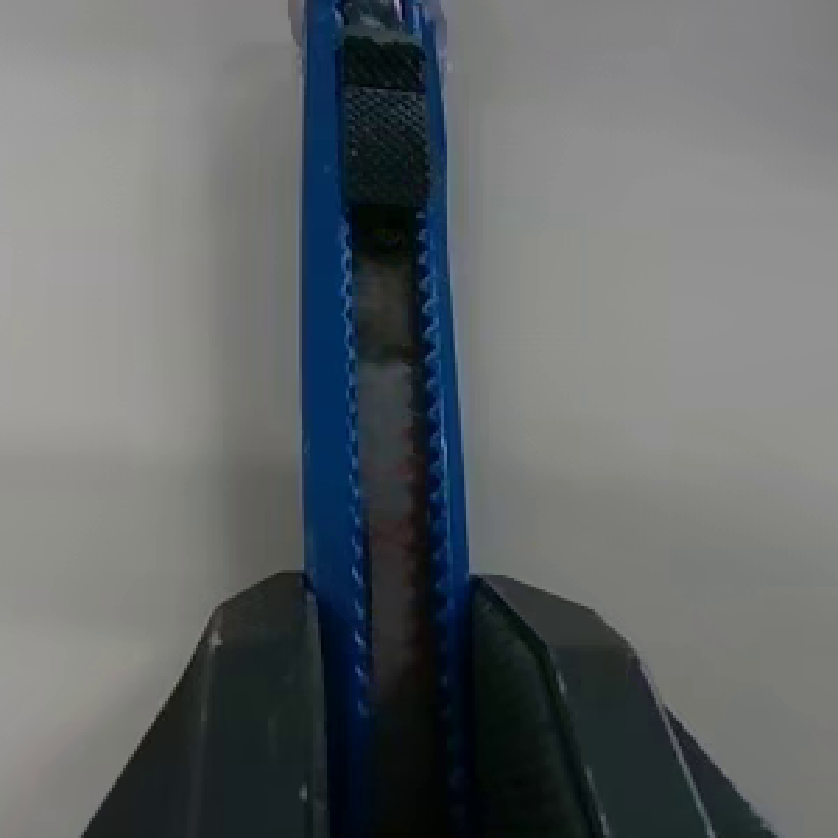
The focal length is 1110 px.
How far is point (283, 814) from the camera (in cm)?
6.4
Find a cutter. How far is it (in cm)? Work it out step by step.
Position in the image: (384, 431)
Opposite edges: (306, 524), (465, 516)
Span in pixels = √((465 - 306)² + (524 - 516)²) = 159 px
Real span ≈ 1.4 cm
Depth = focal length · real span / span in pixels = 1110 · 1.4 / 159 = 9.8 cm
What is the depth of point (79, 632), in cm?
10.2
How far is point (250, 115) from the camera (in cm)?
11.9
